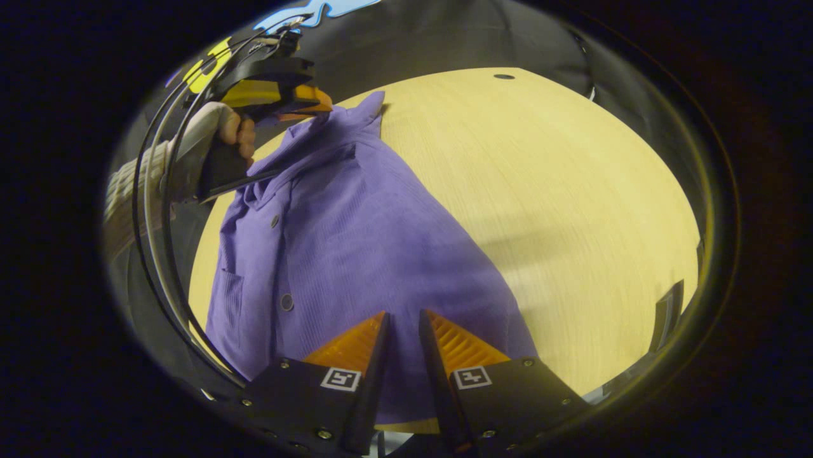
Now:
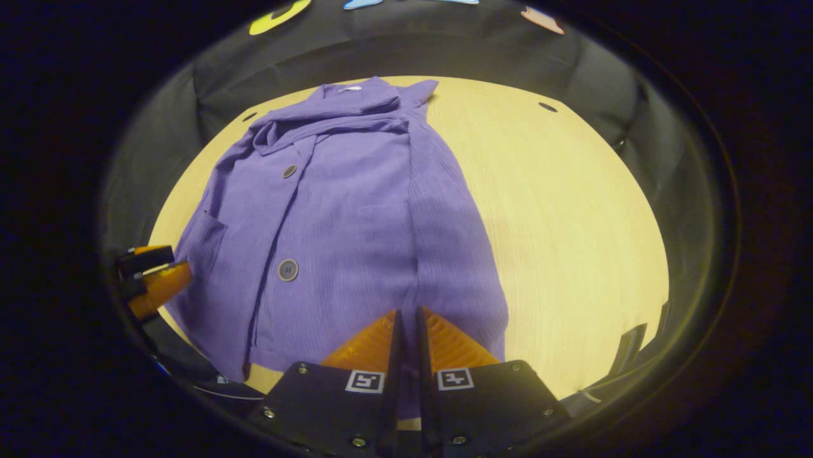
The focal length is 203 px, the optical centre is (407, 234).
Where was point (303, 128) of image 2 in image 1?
[280, 176]
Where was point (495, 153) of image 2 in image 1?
[451, 143]
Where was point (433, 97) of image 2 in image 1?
[385, 106]
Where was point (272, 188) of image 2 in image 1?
[266, 237]
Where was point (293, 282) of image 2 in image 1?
[292, 310]
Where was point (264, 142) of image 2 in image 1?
[253, 198]
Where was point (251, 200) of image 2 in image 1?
[254, 250]
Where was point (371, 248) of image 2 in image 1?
[342, 272]
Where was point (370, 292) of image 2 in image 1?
[347, 310]
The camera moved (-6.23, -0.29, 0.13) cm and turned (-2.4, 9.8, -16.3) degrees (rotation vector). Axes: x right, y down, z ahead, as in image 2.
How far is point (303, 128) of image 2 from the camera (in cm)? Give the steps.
Match in image 1: (280, 176)
Lens distortion: too large to triangulate
Depth by eye: about 23.0 cm
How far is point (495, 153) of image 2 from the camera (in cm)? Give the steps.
Match in image 1: (451, 143)
Lens distortion: too large to triangulate
Depth by eye: about 22.0 cm
